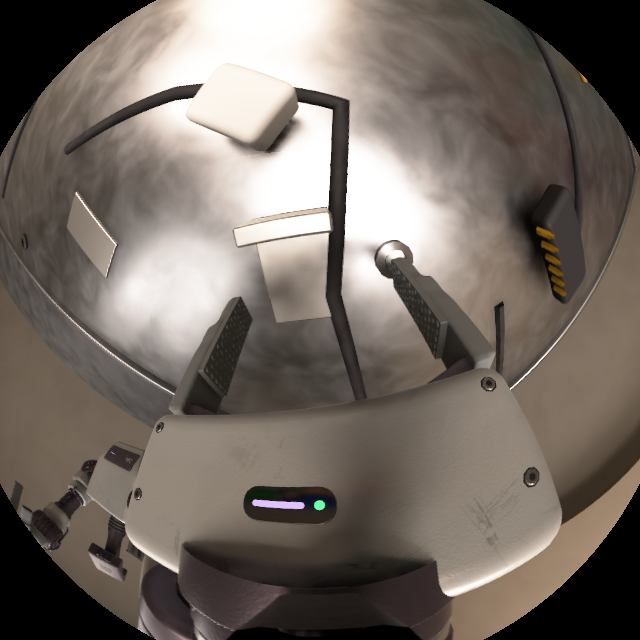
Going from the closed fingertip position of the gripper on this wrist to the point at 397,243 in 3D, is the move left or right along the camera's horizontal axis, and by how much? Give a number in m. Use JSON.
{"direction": "right", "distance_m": 0.058}

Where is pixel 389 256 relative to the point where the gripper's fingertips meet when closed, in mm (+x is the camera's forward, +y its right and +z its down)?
(6, 54, -27)

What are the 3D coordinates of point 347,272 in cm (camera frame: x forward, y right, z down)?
(16.0, 2.1, -3.6)

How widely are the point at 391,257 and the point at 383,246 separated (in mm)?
13

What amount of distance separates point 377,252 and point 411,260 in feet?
0.089

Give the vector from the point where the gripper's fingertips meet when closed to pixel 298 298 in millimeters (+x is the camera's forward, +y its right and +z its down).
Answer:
(24, -15, 3)

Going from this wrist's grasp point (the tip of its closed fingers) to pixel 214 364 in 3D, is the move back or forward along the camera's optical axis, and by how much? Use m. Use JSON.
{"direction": "back", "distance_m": 0.046}

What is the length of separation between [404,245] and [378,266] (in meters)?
0.025

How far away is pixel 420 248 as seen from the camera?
0.488ft

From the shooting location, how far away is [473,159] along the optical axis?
10.4 cm

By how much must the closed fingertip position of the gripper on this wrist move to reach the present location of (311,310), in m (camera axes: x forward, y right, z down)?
(0.030, -0.005, 0.012)

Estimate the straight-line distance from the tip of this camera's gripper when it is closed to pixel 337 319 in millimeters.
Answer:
40

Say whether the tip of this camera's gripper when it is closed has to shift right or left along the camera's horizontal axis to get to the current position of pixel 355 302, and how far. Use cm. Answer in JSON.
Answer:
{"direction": "right", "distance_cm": 3.1}

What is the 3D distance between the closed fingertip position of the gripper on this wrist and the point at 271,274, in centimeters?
3.9

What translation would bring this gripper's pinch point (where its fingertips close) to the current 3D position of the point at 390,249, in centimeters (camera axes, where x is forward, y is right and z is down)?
(-0.2, 5.2, -3.0)

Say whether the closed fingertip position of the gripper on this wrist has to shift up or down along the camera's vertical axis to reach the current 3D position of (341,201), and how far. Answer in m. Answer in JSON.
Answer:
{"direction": "up", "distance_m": 0.057}

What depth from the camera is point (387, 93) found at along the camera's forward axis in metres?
0.083

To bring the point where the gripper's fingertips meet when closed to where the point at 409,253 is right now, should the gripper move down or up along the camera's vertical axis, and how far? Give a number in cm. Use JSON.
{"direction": "up", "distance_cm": 2.9}

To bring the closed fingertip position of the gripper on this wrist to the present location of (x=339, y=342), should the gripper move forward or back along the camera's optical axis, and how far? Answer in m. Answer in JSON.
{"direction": "forward", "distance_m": 0.048}

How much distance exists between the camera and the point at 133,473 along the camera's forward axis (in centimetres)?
32.7
